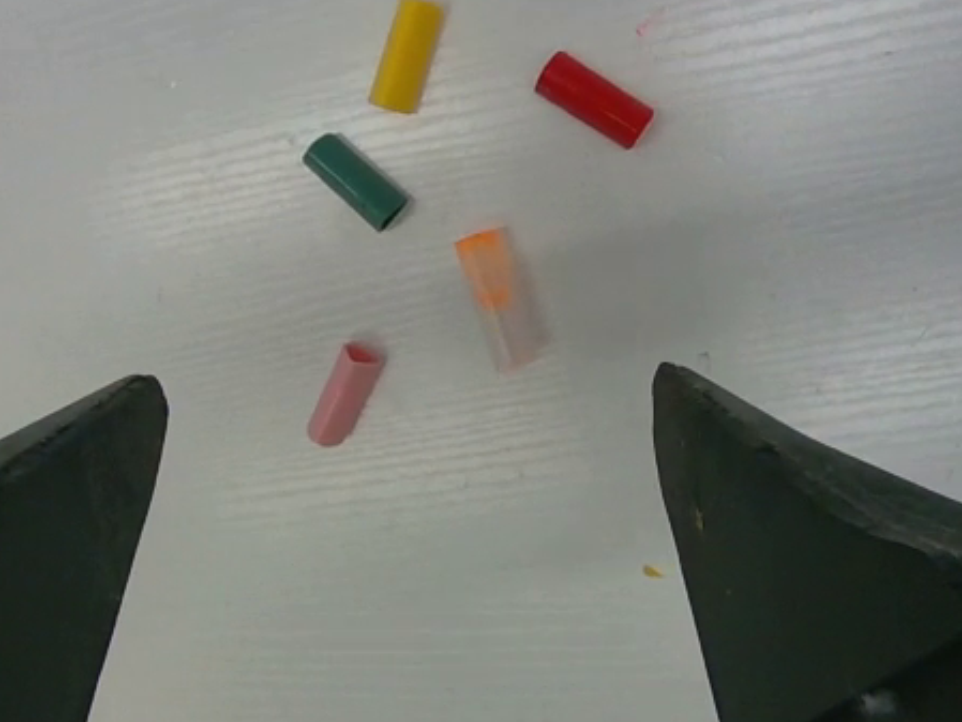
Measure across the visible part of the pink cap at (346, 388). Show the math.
Actual size ~ 3.4 cm
Opposite edges: (319, 444), (368, 345)
Size in pixels = sqrt((368 - 319)**2 + (444 - 345)**2) = 110 px
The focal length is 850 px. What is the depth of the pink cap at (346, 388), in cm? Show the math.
Distance from the camera = focal length * actual size / size in pixels = 850 * 3.4 / 110 = 26.3 cm
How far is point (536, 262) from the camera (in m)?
0.23
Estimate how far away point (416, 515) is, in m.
0.26
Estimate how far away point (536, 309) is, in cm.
23.7
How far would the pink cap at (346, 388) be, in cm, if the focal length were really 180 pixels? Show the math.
Distance from the camera = focal length * actual size / size in pixels = 180 * 3.4 / 110 = 5.6 cm
